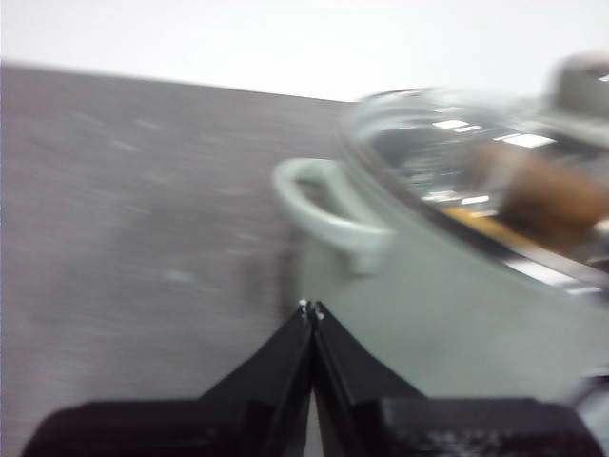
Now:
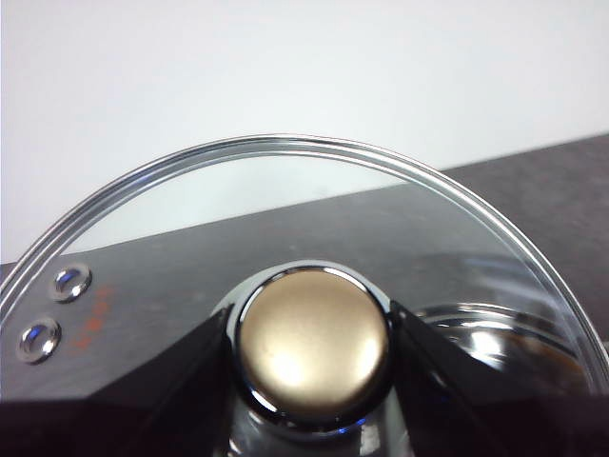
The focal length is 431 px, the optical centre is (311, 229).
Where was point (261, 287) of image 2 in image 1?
moved
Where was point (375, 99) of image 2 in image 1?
out of view
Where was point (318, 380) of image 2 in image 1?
out of view
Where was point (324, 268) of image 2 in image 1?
moved
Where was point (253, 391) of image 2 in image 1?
moved
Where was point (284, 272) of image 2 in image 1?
moved
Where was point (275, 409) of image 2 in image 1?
moved
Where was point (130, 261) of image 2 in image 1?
[72, 83]
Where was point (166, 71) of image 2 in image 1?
out of view
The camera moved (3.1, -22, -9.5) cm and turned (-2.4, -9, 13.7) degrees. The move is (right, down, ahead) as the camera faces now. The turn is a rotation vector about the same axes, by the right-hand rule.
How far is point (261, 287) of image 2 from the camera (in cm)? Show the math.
Match in image 1: it moved, so can't triangulate
Depth: about 11.2 cm
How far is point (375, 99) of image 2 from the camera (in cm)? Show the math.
Match in image 1: out of view, so can't triangulate
Depth: about 75.9 cm
